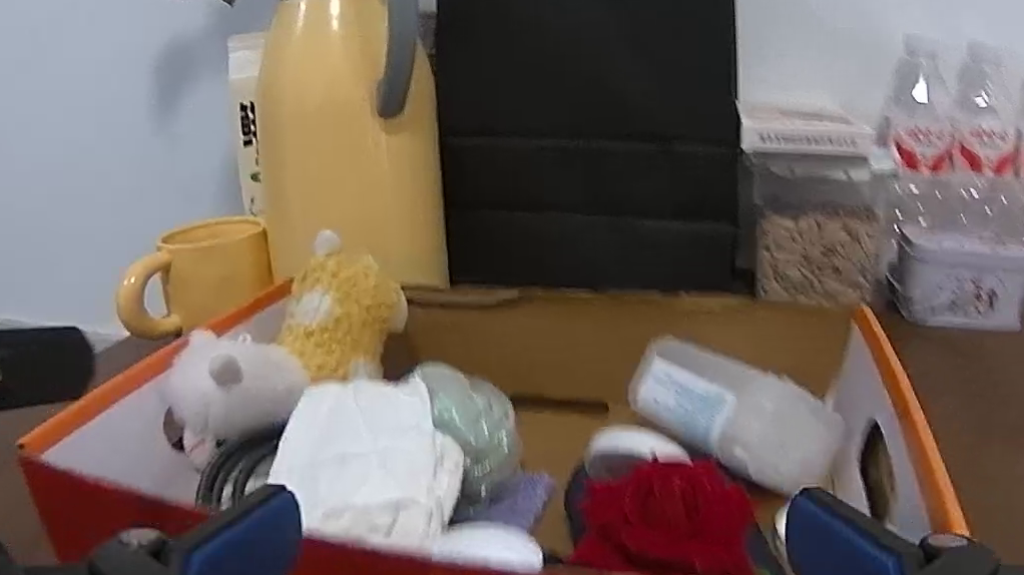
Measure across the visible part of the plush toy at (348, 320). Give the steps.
True span ≈ 5.4 cm
Endpoints: (291, 292), (385, 339)
Apparent span = √((385 - 291)² + (339 - 292)²) = 105 px
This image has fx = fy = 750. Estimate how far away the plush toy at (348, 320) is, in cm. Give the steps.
Depth = focal length · true span / apparent span = 750 · 5.4 / 105 = 38.6 cm
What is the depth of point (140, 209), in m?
0.891
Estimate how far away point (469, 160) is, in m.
0.622
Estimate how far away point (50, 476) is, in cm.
22.5
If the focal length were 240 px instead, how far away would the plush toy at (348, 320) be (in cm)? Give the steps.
Depth = focal length · true span / apparent span = 240 · 5.4 / 105 = 12.3 cm
